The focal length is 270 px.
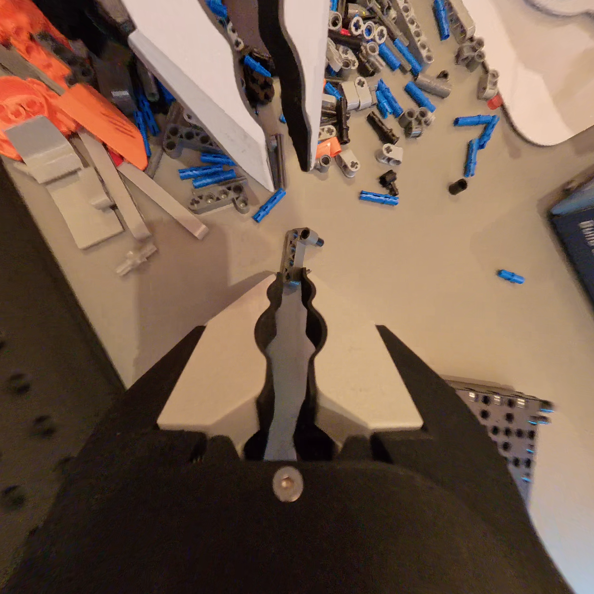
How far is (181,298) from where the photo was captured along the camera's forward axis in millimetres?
146

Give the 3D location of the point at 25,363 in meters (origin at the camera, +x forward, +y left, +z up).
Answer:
(0.116, 0.121, -0.030)

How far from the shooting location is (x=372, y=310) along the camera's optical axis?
166 mm

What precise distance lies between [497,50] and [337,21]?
4.37 inches

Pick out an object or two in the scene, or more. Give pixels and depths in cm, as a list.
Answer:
- small grey L-shaped beam [294,249]: 15.0 cm

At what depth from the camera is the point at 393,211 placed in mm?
170

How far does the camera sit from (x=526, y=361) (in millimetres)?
183

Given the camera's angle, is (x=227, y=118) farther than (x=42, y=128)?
No

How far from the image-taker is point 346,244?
0.538 feet

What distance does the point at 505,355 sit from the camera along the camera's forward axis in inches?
7.12

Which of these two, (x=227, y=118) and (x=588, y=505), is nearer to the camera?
(x=227, y=118)

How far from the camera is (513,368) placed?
0.182 metres

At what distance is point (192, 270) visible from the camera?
148 millimetres

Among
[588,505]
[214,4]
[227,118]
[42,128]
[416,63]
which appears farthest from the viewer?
[588,505]

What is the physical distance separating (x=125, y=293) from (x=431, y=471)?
0.153m

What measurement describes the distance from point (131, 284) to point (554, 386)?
0.279 metres

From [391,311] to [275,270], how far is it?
3.03 inches

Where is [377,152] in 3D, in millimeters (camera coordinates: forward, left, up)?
(169, -50, 91)
